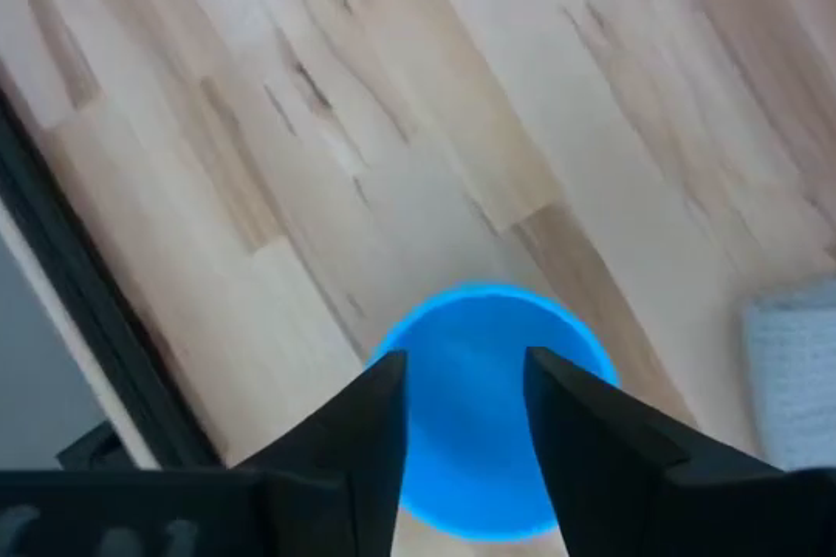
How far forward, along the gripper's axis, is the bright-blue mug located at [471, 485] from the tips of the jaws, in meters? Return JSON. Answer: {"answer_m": 0.05}
